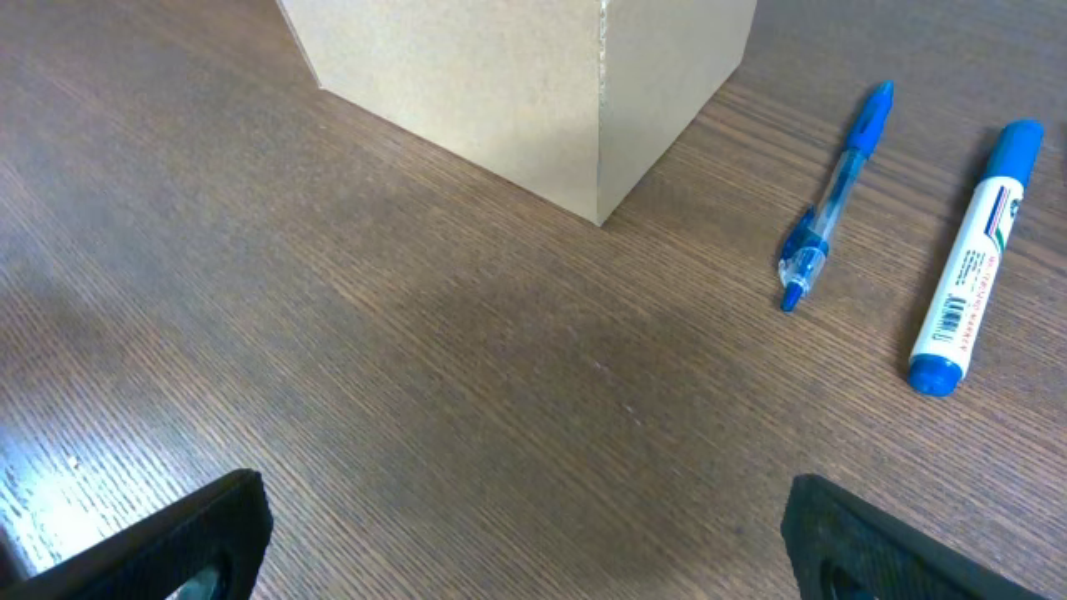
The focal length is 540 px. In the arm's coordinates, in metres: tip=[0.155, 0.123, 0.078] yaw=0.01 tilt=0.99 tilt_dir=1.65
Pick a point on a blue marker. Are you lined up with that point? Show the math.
Blue marker: at (939, 355)
Spot straight below the gripper: (556, 558)
Gap right in the picture ≈ 0.129 m
Gap up in the picture ≈ 0.059 m
Picture right, in the arm's axes = (cos(yaw), sin(yaw)) = (cos(0.01), sin(0.01)) = (1.000, 0.010)
Picture up, in the arm's axes = (-sin(yaw), cos(yaw)) = (-0.010, 1.000)
Move = gap right × picture right + gap up × picture up = 0.129 × (1.000, 0.010) + 0.059 × (-0.010, 1.000) = (0.128, 0.060) m
New position = tip + move = (0.155, 0.123) + (0.128, 0.060) = (0.283, 0.183) m
Length of the move = √(0.128² + 0.060²) = 0.141 m
Lined up (within 0.02 m)? 0.141 ≥ 0.02, so no
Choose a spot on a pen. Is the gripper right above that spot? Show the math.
Pen: at (806, 249)
Spot straight below the gripper: (556, 558)
Gap right in the picture ≈ 0.101 m
Gap up in the picture ≈ 0.110 m
Picture right, in the arm's axes = (cos(yaw), sin(yaw)) = (cos(0.01), sin(0.01)) = (1.000, 0.010)
Picture up, in the arm's axes = (-sin(yaw), cos(yaw)) = (-0.010, 1.000)
Move = gap right × picture right + gap up × picture up = 0.101 × (1.000, 0.010) + 0.110 × (-0.010, 1.000) = (0.100, 0.111) m
New position = tip + move = (0.155, 0.123) + (0.100, 0.111) = (0.255, 0.234) m
Length of the move = √(0.100² + 0.111²) = 0.149 m
Lined up (within 0.02 m)? 0.149 ≥ 0.02, so no
